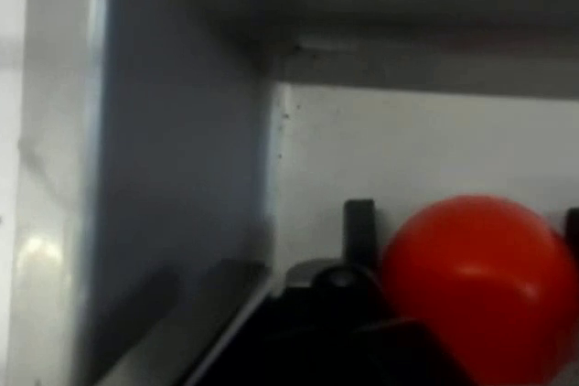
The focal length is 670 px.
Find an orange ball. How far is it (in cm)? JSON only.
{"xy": [479, 271], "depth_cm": 13.9}
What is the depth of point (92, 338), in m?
0.12
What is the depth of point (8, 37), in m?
0.12
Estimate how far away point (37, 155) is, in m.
0.11
